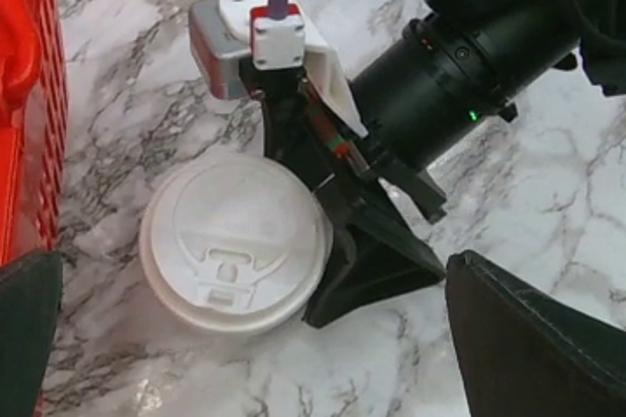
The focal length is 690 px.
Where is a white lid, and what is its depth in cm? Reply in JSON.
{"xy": [234, 231], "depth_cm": 32.2}
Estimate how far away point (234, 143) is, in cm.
46.5
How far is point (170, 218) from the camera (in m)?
0.320
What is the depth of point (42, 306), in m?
0.137
